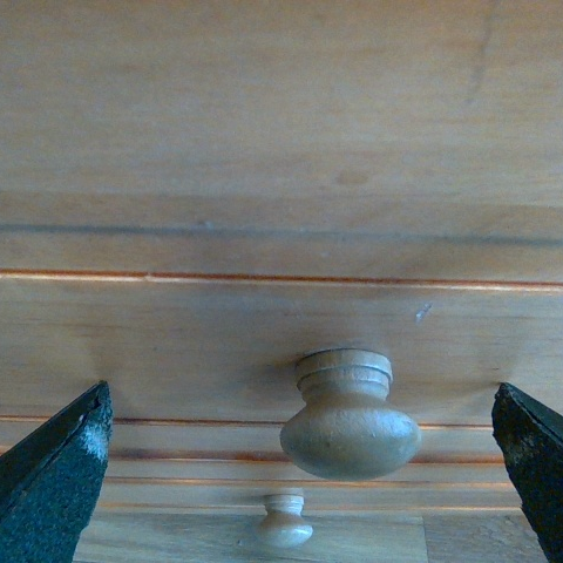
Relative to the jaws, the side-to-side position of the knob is 0.8 centimetres to the right.
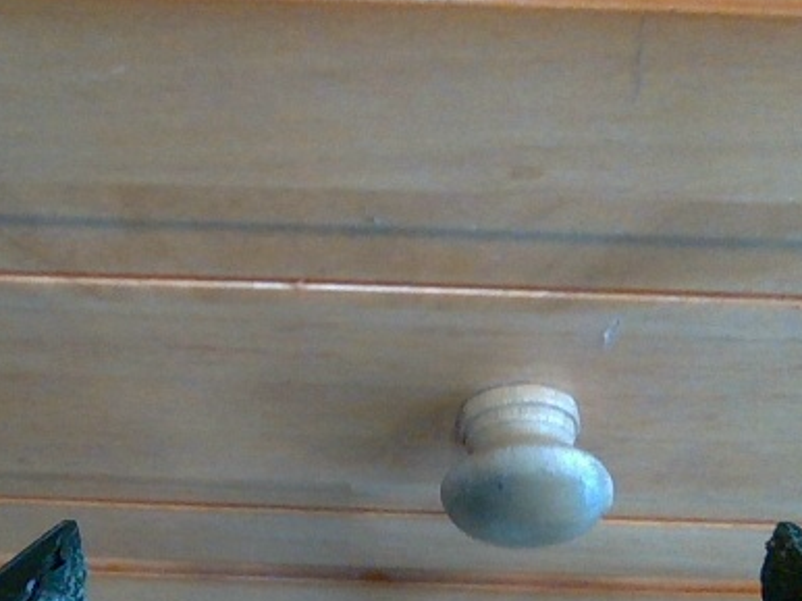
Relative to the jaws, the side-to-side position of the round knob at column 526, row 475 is 1.7 centimetres to the right.
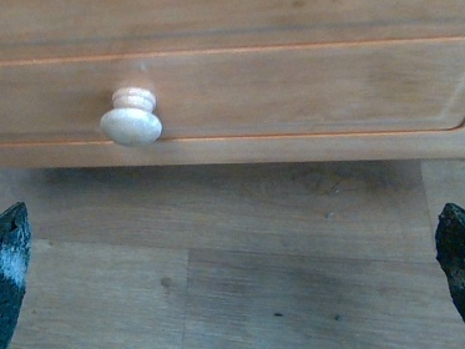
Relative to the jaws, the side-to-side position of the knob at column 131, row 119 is 2.9 centimetres to the left.
